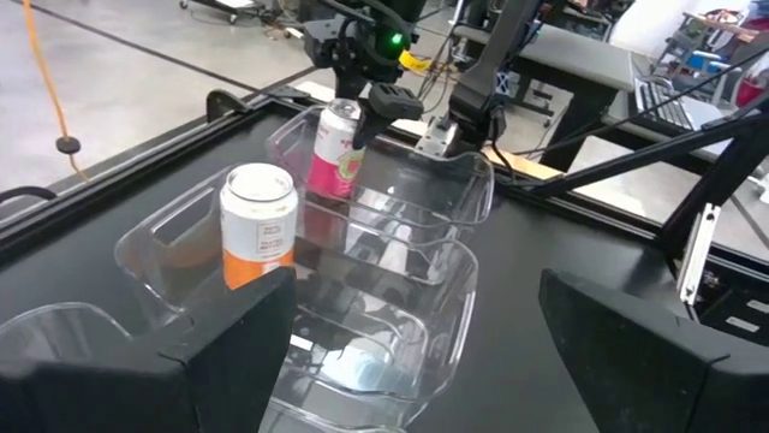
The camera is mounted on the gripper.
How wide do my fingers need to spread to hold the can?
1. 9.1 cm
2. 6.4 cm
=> 2
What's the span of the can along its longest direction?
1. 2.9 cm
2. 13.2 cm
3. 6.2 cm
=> 2
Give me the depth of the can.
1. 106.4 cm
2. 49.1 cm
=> 2
